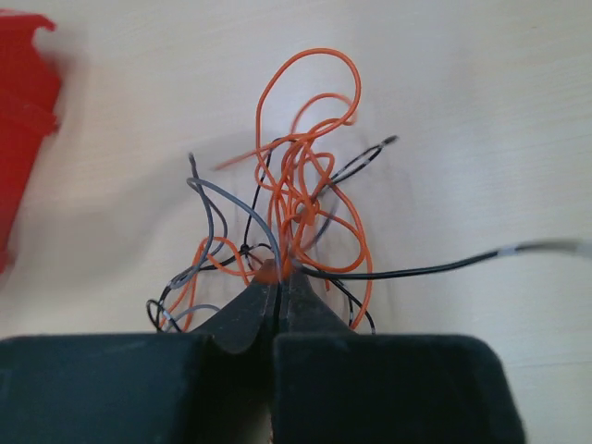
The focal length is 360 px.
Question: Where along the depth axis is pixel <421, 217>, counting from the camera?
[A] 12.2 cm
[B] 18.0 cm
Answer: [B]

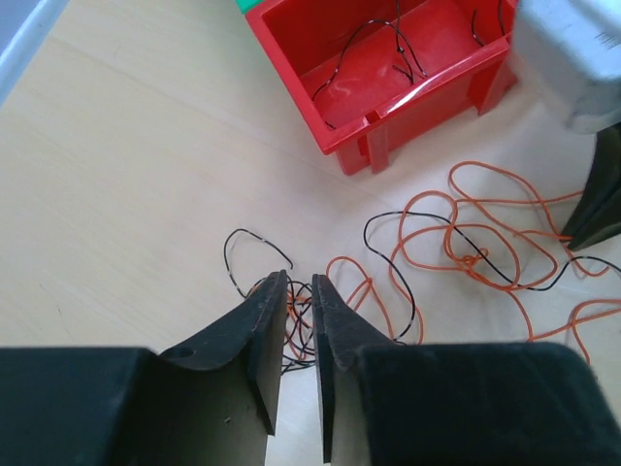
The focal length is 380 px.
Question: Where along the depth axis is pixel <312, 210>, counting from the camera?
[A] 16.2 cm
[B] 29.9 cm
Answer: [B]

